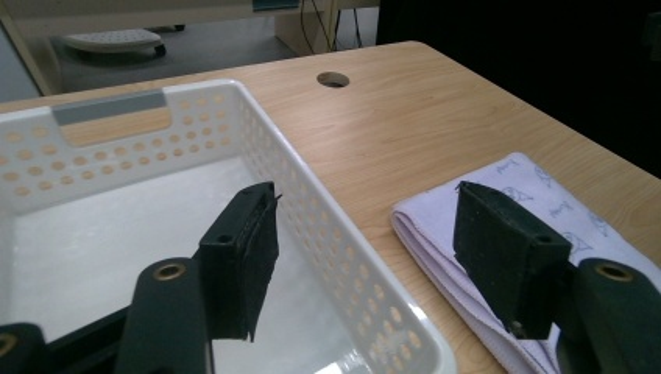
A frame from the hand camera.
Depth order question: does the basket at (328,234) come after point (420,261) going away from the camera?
no
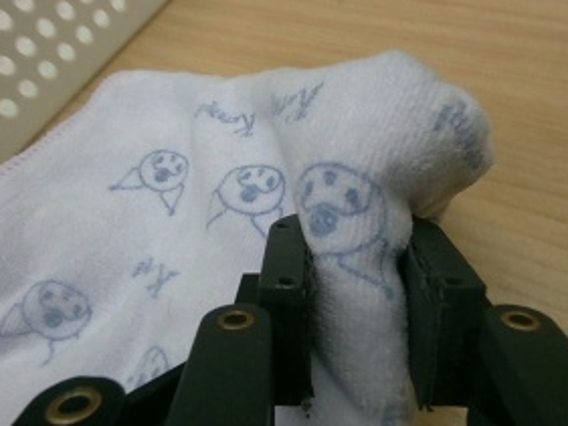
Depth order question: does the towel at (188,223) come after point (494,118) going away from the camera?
no
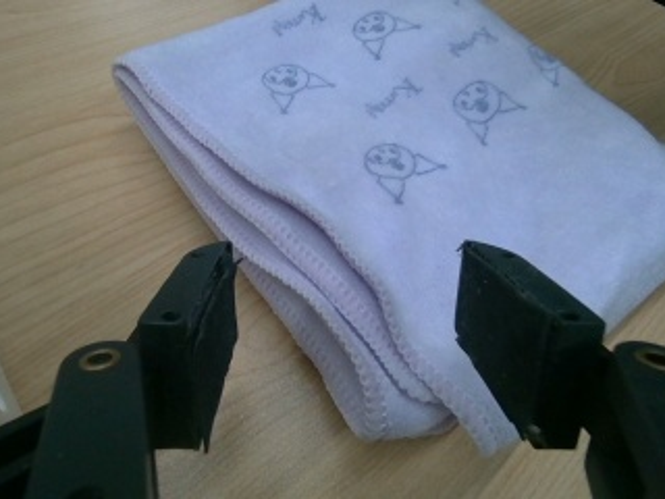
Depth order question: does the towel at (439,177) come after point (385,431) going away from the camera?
yes
